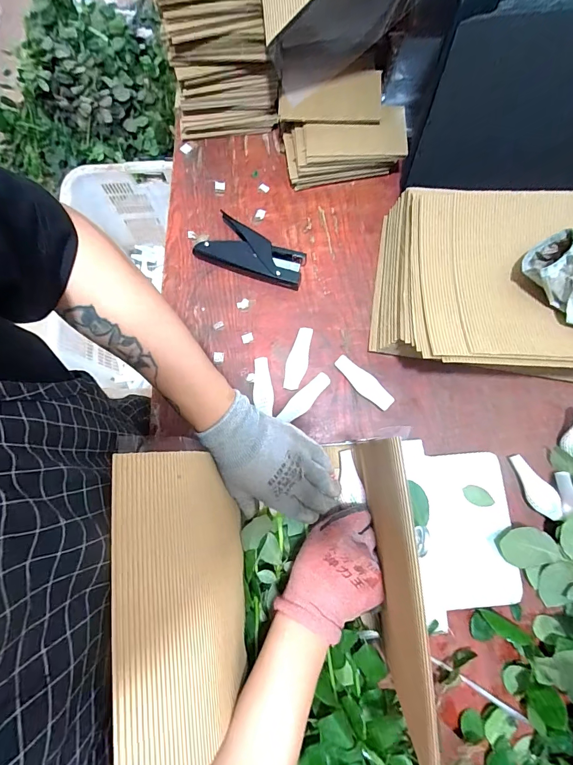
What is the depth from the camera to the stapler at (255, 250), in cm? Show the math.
Opposite edges: (200, 241), (296, 289)
True span across the line of sight ≈ 15.1 cm
Span in the image = √((296 - 200)² + (289 - 241)²) = 107 px
Focal length ≈ 360 px
Depth = focal length × true span / span in the image = 360 × 15.1 / 107 = 50.8 cm
